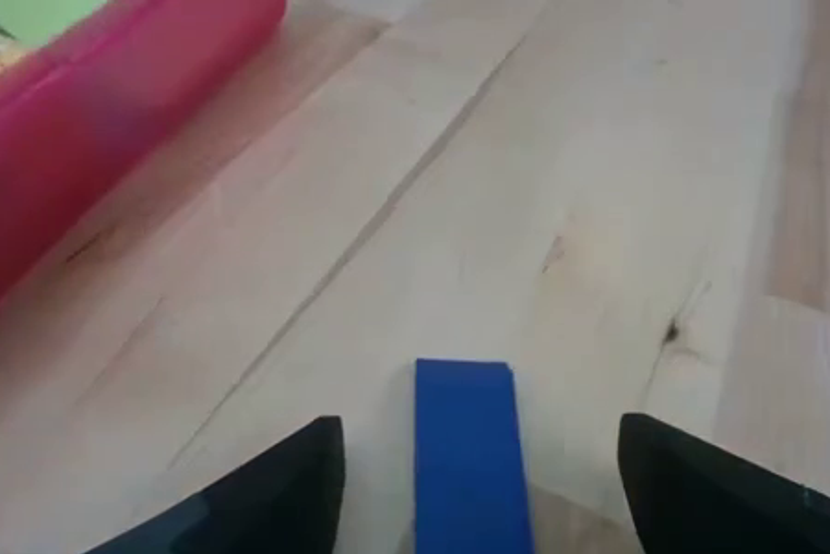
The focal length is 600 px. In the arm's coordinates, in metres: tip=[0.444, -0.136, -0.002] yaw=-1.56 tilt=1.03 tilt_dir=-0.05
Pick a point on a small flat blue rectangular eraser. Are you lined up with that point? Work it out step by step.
Small flat blue rectangular eraser: at (474, 484)
Spot straight below the gripper: (475, 449)
Error right in the picture ≈ 0.000 m
Error up in the picture ≈ -0.007 m
Picture right, in the arm's axes = (cos(yaw), sin(yaw)) = (cos(-1.56), sin(-1.56)) = (0.011, -1.000)
Picture up, in the arm's axes = (-sin(yaw), cos(yaw)) = (1.000, 0.011)
Move = error right × picture right + error up × picture up = 0.000 × (0.011, -1.000) + (-0.007) × (1.000, 0.011) = (-0.007, 0.000) m
Target = tip + move = (0.444, -0.136) + (-0.007, 0.000) = (0.437, -0.136) m
Distance to move = √((-0.007)² + 0.000²) = 0.007 m
Lined up (within 0.02 m)? 0.007 < 0.02, so yes
